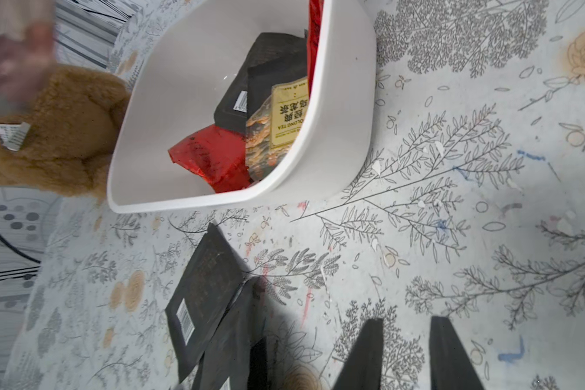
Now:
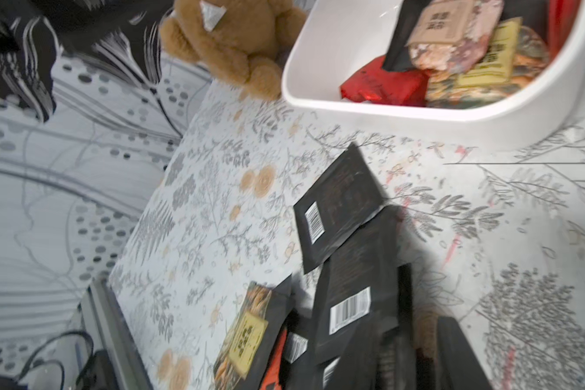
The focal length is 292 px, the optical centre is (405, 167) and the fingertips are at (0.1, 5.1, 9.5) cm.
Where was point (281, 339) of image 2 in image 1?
out of view
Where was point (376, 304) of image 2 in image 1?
out of view
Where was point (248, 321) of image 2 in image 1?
out of view
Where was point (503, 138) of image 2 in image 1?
[321, 187]
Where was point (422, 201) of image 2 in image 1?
[277, 265]
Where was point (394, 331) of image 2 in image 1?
out of view
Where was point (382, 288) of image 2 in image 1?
[239, 375]
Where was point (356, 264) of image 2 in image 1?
[220, 355]
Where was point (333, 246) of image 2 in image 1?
[205, 340]
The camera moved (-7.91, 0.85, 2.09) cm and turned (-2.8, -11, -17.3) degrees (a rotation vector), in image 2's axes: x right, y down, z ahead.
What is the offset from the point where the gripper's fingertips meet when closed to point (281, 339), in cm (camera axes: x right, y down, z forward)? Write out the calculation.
Match in image 1: out of view, so can't triangulate
Depth ≈ 21.8 cm
Right of the camera ≈ -9.3 cm
Down from the camera ≈ 12.0 cm
Offset = (right, down, depth) - fingertips = (-9.3, 12.0, 21.8) - (0.1, 5.1, 9.5) = (-9.4, 6.9, 12.3) cm
Is that point where the fingertips would close? no
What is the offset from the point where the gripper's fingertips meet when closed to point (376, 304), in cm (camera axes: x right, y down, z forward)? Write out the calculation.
Match in image 1: out of view, so can't triangulate
Depth ≈ 17.3 cm
Right of the camera ≈ -1.8 cm
Down from the camera ≈ 7.6 cm
Offset = (right, down, depth) - fingertips = (-1.8, 7.6, 17.3) - (0.1, 5.1, 9.5) = (-1.9, 2.5, 7.8) cm
Is that point where the fingertips would close? no
